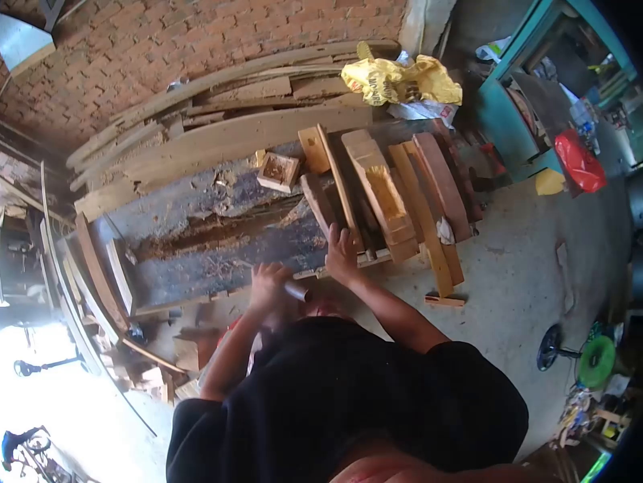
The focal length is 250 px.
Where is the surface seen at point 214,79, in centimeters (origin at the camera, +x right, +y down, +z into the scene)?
(-58.0, -92.7, 108.6)

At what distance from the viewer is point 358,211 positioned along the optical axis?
67.9 centimetres

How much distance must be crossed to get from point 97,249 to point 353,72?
1466 millimetres

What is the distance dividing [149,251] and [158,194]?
0.203m

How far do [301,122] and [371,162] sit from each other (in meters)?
0.580

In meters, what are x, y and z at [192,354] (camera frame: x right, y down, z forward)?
(-0.702, 0.632, 1.131)

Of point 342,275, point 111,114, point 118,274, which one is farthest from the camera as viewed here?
point 111,114

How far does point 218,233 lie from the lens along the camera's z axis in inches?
34.50

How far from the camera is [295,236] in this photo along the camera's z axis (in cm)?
69.0

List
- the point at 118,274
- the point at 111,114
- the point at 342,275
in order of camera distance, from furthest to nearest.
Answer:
the point at 111,114 > the point at 118,274 > the point at 342,275

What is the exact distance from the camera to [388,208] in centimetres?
70.0

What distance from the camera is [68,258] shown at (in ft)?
2.079

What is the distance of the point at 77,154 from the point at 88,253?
2.912ft

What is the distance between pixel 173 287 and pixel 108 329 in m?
0.356

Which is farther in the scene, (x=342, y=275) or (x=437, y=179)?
(x=437, y=179)

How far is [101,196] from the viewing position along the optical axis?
0.941 meters

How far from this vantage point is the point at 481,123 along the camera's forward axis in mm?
1308

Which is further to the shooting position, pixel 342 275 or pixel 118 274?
pixel 118 274

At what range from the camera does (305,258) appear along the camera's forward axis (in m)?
0.686

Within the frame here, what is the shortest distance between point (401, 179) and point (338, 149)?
214 mm

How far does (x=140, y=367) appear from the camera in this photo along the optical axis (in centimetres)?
117.1

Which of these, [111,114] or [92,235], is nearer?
[92,235]

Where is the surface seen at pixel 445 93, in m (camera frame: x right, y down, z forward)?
(0.748, -0.853, 1.126)
